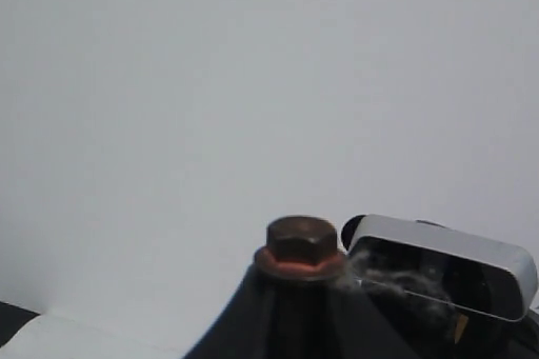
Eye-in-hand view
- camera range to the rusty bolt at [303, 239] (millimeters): 103
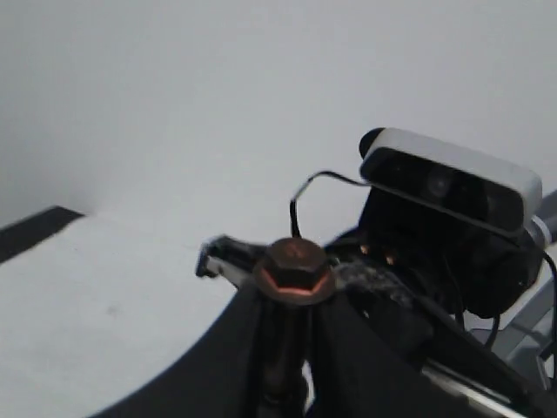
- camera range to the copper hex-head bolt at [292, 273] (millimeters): 101
